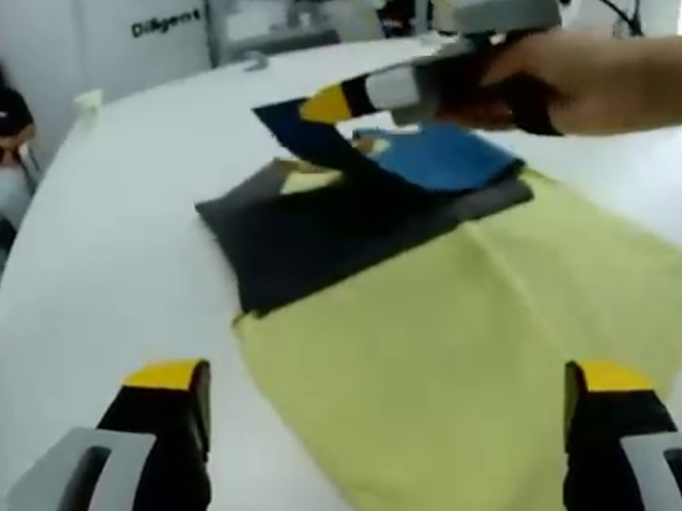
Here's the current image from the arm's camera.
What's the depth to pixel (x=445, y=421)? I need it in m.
0.178 metres
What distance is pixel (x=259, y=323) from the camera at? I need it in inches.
9.4 inches
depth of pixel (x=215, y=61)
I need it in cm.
219.0 centimetres
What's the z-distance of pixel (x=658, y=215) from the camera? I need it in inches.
11.1 inches
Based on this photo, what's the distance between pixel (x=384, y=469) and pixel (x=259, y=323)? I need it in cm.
12.8 centimetres
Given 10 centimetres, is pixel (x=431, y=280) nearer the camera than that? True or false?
False
